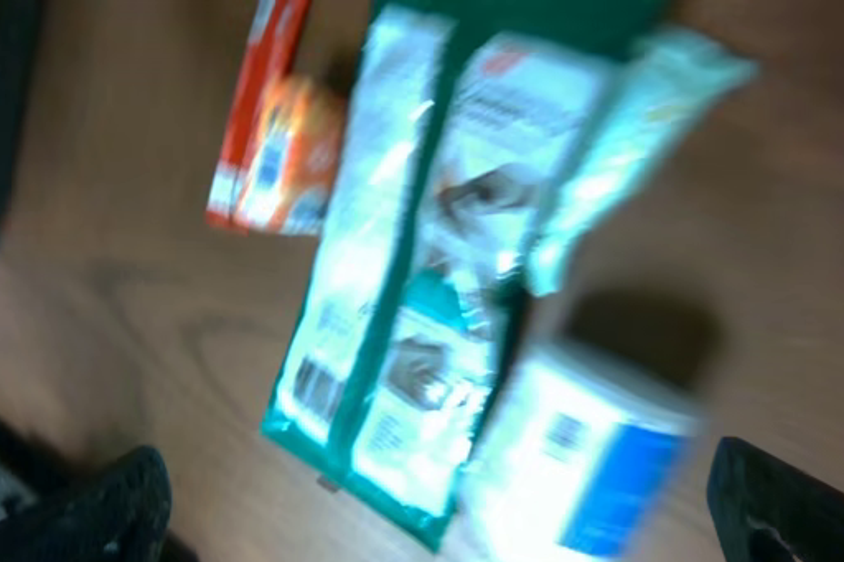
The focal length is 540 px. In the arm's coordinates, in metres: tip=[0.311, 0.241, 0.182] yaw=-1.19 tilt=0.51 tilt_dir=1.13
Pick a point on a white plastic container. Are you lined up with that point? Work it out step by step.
White plastic container: at (592, 427)
Going straight down, the gripper lands at: (546, 363)
Gap right in the image ≈ 0.020 m
Gap up in the image ≈ -0.021 m
Image right, in the arm's axes = (cos(yaw), sin(yaw)) = (cos(-1.19), sin(-1.19)) = (0.372, -0.928)
Image up, in the arm's axes = (-sin(yaw), cos(yaw)) = (0.928, 0.372)
Move = gap right × image right + gap up × image up = 0.020 × (0.372, -0.928) + (-0.021) × (0.928, 0.372) = (-0.012, -0.026) m
Goal = tip + move = (0.311, 0.241) + (-0.012, -0.026) = (0.299, 0.215) m
Length of the move = √((-0.012)² + (-0.026)²) = 0.029 m
Lined up (within 0.02 m)? 0.029 ≥ 0.02, so no
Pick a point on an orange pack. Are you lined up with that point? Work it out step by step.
Orange pack: at (295, 142)
Going straight down, the gripper lands at: (546, 363)
Gap right in the image ≈ -0.128 m
Gap up in the image ≈ 0.101 m
Image right, in the arm's axes = (cos(yaw), sin(yaw)) = (cos(-1.19), sin(-1.19)) = (0.372, -0.928)
Image up, in the arm's axes = (-sin(yaw), cos(yaw)) = (0.928, 0.372)
Move = gap right × image right + gap up × image up = -0.128 × (0.372, -0.928) + 0.101 × (0.928, 0.372) = (0.046, 0.156) m
Goal = tip + move = (0.311, 0.241) + (0.046, 0.156) = (0.357, 0.397) m
Length of the move = √(0.046² + 0.156²) = 0.163 m
Lined up (within 0.02 m)? 0.163 ≥ 0.02, so no
